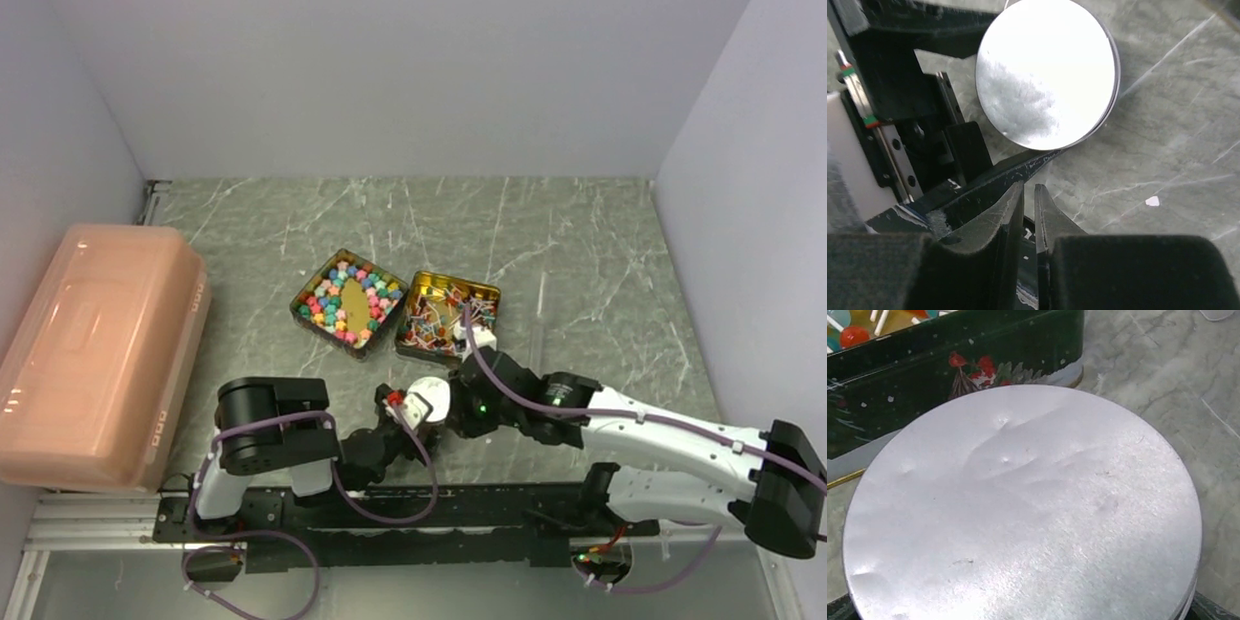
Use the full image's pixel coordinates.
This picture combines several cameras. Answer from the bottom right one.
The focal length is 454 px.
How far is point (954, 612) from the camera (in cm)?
9.1
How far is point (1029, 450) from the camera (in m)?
0.11
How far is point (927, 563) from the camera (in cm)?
9.7
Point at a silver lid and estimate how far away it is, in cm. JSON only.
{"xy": [1018, 538], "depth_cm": 9.9}
